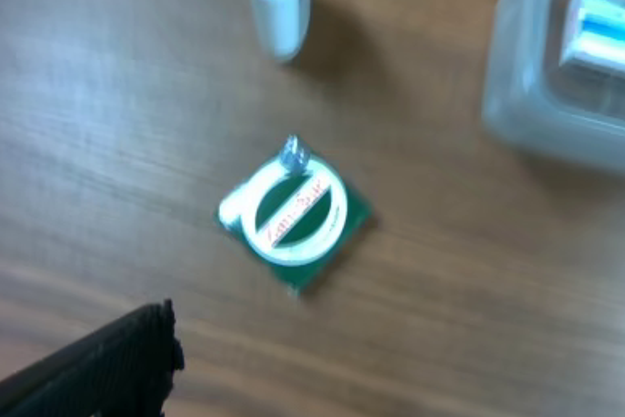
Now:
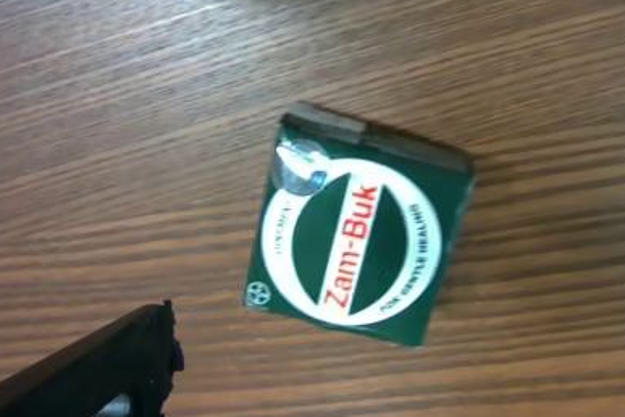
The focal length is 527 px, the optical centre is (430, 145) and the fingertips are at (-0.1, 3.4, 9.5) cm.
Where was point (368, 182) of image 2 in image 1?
[323, 181]
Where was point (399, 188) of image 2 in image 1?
[336, 192]
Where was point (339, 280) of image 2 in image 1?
[279, 224]
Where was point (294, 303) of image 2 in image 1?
[244, 226]
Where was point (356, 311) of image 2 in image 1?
[277, 247]
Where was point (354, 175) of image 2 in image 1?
[317, 175]
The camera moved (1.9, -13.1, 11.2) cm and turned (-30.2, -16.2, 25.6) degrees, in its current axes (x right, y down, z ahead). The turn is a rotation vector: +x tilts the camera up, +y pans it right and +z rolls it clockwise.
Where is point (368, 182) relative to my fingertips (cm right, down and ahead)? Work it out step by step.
Same point in image 1: (323, 181)
Lens distortion: small
With the camera's turn undone = (323, 181) rotated by (30.2, 16.2, -25.6) degrees = (431, -92)
Disparity in y = -92 - 182 = -274 px
Pixels from centre = -92 - 145 = -237 px
Depth = (focal length × move down - pixels from centre × move ahead) / disparity = (527 × (-13.1) - (-237) × 11.2) / (-274) = (-6903.7 - (-2654.4)) / (-274) = -4249.3 / (-274) = 15.5 cm
Right of the camera = (x - centre x) × depth / focal length = (368 - 430) × 15.5 / 527 = -1.8 cm
Down from the camera = (y - centre y) × depth / focal length = (182 - 145) × 15.5 / 527 = 1.1 cm
Offset = (right, down, depth) - fingertips = (-1.8, 1.1, 15.5) - (-0.1, 3.4, 9.5) = (-1.7, -2.3, 6.0) cm
Between the fingers? no
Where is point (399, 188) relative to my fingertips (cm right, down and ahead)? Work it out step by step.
Same point in image 1: (336, 192)
Lens distortion: small
With the camera's turn undone = (336, 192) rotated by (30.2, 16.2, -25.6) degrees = (449, -87)
Disparity in y = -87 - 188 = -275 px
Pixels from centre = -87 - 145 = -232 px
Depth = (focal length × move down - pixels from centre × move ahead) / disparity = (527 × (-13.1) - (-232) × 11.2) / (-275) = (-6903.7 - (-2598.4)) / (-275) = -4305.3 / (-275) = 15.7 cm
Right of the camera = (x - centre x) × depth / focal length = (399 - 430) × 15.7 / 527 = -0.9 cm
Down from the camera = (y - centre y) × depth / focal length = (188 - 145) × 15.7 / 527 = 1.3 cm
Offset = (right, down, depth) - fingertips = (-0.9, 1.3, 15.7) - (-0.1, 3.4, 9.5) = (-0.8, -2.1, 6.2) cm
Between the fingers? no
